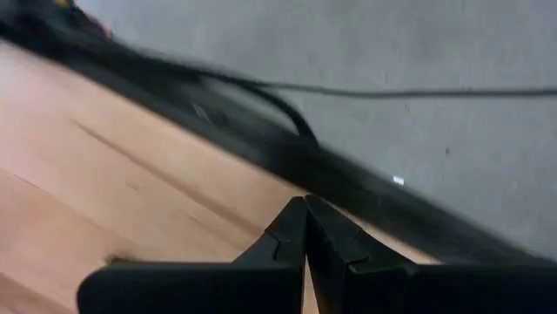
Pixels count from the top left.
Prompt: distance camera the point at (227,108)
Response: approximately 4.7 in

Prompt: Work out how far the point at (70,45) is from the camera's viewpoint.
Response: approximately 4.6 in

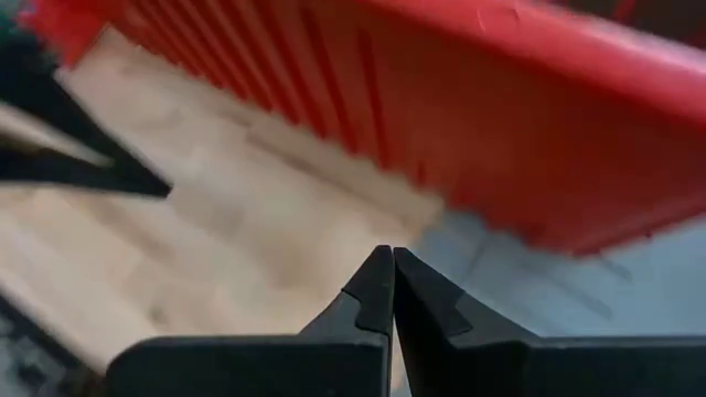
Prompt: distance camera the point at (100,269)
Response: approximately 12.8 in

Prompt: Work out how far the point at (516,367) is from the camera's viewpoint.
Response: approximately 1.5 in

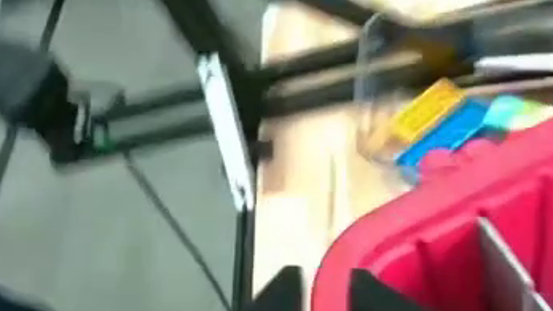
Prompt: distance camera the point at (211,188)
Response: approximately 62.4 in

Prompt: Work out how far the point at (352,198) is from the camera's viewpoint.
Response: approximately 19.4 in

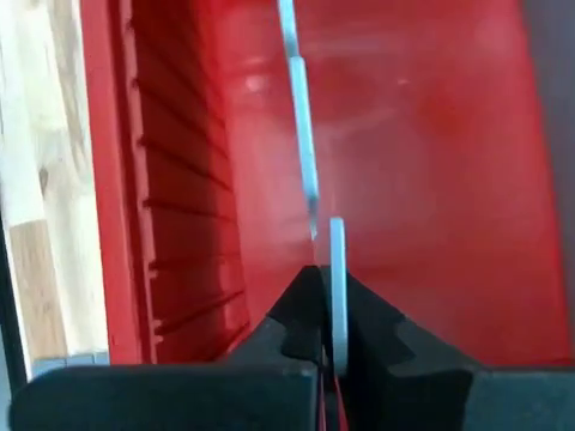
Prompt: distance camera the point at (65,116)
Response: approximately 16.9 in

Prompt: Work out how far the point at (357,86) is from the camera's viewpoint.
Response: approximately 14.7 in

